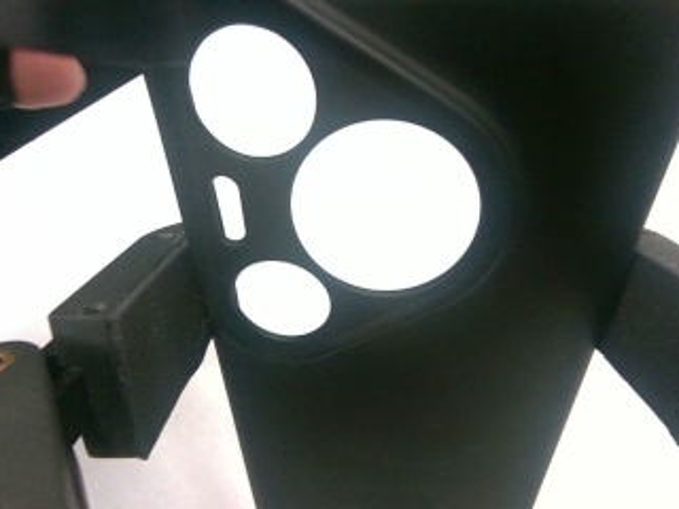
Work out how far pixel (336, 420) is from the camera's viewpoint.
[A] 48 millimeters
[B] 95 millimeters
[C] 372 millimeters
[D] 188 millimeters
[B]
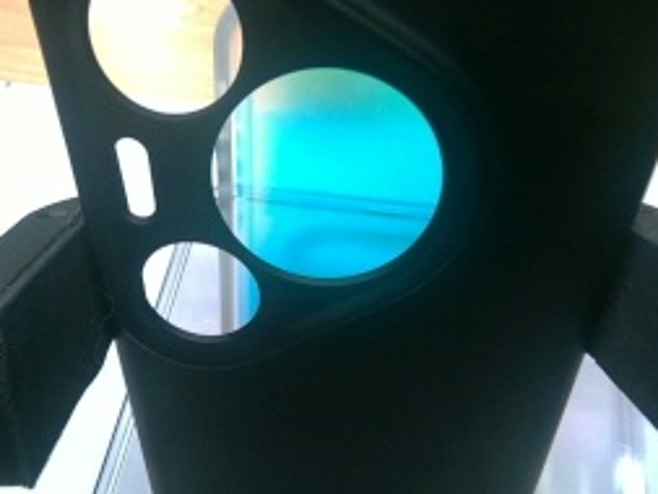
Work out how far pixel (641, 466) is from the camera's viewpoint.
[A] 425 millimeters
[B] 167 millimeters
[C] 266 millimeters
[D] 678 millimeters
[B]
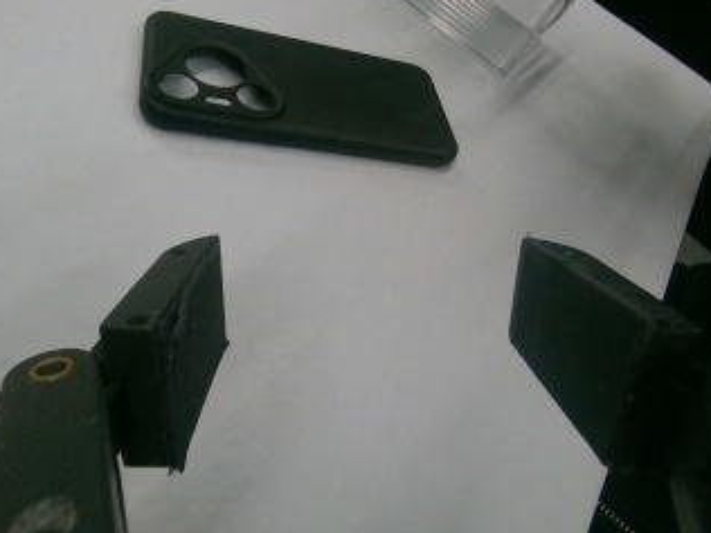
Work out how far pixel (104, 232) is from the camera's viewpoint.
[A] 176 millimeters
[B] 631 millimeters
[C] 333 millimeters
[A]
